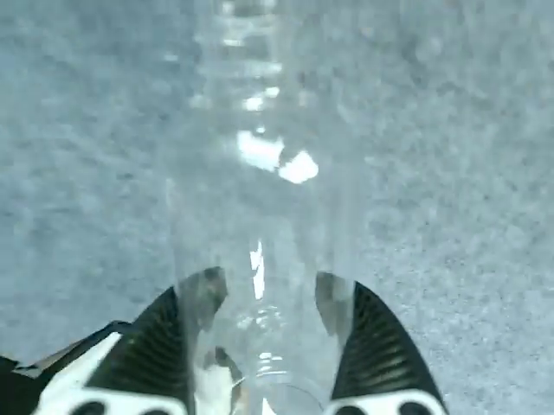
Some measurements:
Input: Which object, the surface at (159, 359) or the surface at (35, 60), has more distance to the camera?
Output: The surface at (35, 60)
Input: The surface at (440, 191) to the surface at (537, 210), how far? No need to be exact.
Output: ~0.05 m
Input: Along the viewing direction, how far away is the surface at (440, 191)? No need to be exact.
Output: ~0.18 m
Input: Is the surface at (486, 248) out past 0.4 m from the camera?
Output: No
